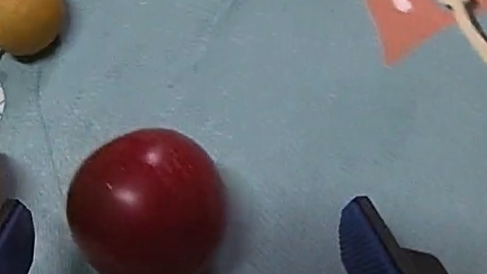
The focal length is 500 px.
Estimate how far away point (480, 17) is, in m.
0.159
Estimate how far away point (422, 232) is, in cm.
12.8
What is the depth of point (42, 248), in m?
0.135
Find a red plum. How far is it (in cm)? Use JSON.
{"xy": [147, 205], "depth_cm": 10.7}
